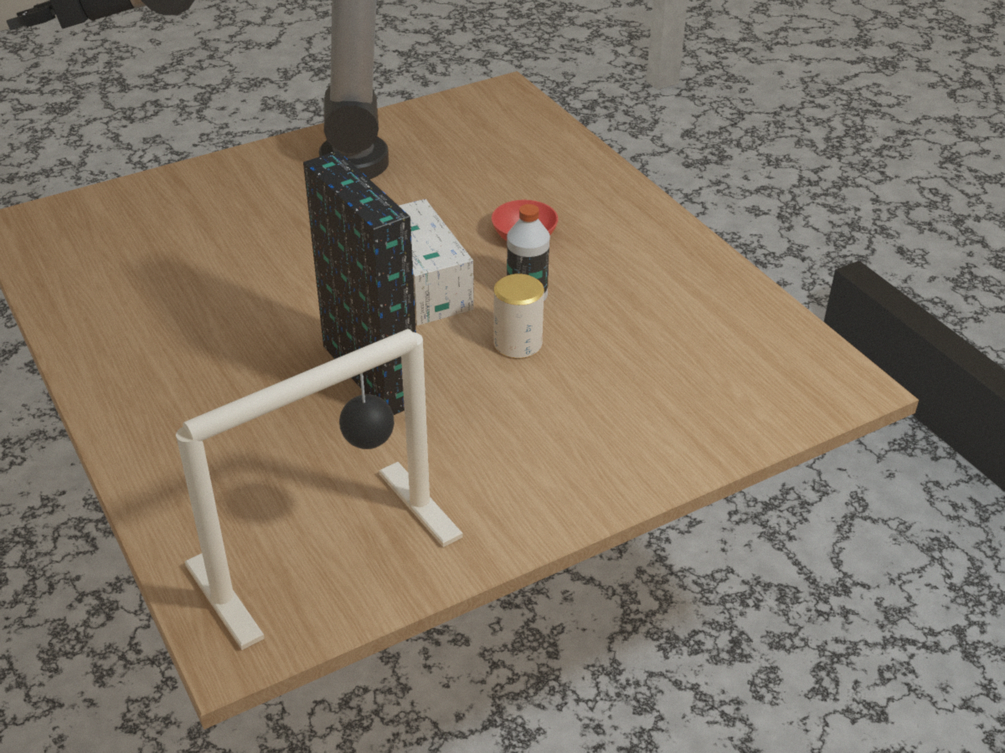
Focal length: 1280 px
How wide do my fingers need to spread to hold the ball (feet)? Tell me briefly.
Approximately 0.2 ft.
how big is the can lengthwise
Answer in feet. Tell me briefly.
Approximately 0.4 ft.
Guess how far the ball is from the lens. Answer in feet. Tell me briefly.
Maybe 5.0 ft.
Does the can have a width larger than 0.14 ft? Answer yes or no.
Yes.
